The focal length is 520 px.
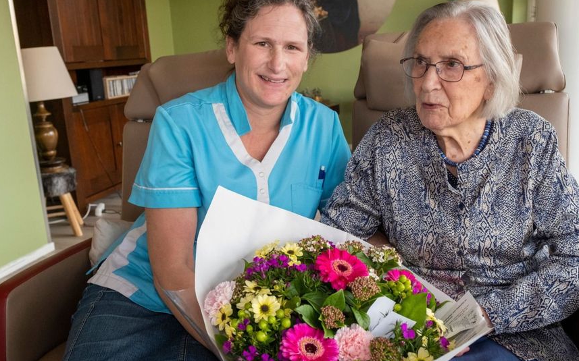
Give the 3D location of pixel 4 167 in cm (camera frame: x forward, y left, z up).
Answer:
(302, 162, 7)

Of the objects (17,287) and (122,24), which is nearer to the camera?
(17,287)

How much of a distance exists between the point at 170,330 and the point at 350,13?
4153mm

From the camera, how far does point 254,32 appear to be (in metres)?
1.24

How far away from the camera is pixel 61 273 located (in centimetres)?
136

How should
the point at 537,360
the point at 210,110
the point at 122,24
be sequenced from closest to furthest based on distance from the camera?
the point at 537,360 → the point at 210,110 → the point at 122,24

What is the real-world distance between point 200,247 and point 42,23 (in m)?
3.46

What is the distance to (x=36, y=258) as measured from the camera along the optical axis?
10.6 ft

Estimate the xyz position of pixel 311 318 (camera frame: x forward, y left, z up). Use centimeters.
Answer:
(78, -3, -20)

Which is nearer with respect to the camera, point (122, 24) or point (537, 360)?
point (537, 360)

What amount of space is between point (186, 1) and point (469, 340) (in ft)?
17.2

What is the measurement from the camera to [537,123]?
1178 millimetres

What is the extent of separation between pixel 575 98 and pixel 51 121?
346cm

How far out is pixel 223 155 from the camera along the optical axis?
127 centimetres

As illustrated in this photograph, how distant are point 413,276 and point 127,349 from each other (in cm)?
61

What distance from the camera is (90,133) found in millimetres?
4100

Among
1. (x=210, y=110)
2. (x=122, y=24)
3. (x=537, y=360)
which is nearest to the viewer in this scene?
(x=537, y=360)

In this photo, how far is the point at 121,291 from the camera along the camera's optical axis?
1265 millimetres

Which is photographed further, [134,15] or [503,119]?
[134,15]

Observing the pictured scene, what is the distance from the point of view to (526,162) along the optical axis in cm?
115

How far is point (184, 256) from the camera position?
117 centimetres

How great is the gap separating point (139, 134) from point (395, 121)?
794 millimetres

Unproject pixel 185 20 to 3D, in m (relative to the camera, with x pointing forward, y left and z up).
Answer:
(5.45, 1.09, 1.67)
